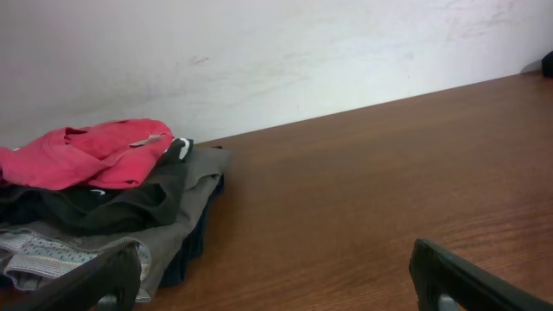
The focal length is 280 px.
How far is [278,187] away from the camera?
1.405 ft

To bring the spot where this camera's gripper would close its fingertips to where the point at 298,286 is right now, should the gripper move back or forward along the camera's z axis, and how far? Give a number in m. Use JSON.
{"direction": "forward", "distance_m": 0.183}

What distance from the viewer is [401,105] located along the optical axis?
62.4 cm

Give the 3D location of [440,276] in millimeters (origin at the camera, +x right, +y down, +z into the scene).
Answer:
(46, 34, 79)

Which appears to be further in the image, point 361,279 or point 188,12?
point 188,12

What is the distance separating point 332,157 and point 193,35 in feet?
1.133

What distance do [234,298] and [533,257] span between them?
291mm

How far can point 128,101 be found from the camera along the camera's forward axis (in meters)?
0.561

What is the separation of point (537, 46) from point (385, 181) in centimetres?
60.4

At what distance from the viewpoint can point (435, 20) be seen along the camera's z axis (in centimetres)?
59.0

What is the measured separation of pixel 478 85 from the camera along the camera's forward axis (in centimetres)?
65.4

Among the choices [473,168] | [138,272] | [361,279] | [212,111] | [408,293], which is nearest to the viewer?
[138,272]

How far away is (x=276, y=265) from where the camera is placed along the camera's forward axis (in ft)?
0.998

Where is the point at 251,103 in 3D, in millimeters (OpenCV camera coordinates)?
(-57, -113, 604)

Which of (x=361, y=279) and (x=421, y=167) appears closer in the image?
(x=361, y=279)

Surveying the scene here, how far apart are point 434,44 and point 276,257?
1.909 feet

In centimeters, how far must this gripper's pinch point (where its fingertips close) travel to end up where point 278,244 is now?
24.5

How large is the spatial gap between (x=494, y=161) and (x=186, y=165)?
1.430 feet

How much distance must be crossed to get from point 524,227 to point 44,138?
21.09 inches

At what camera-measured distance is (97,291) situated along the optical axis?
7.4 centimetres

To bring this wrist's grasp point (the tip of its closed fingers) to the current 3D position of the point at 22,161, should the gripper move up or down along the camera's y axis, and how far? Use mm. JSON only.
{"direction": "up", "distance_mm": 28}

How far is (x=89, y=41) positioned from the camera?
1.657 ft

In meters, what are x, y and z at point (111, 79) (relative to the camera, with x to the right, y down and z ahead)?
(-0.322, -0.147, 0.539)

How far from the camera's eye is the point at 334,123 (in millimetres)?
597

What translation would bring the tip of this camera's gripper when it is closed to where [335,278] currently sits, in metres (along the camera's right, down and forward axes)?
(0.059, 0.089, 0.184)

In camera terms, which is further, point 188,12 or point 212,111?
point 212,111

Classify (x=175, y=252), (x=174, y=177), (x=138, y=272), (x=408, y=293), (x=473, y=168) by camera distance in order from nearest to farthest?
(x=138, y=272)
(x=408, y=293)
(x=175, y=252)
(x=174, y=177)
(x=473, y=168)
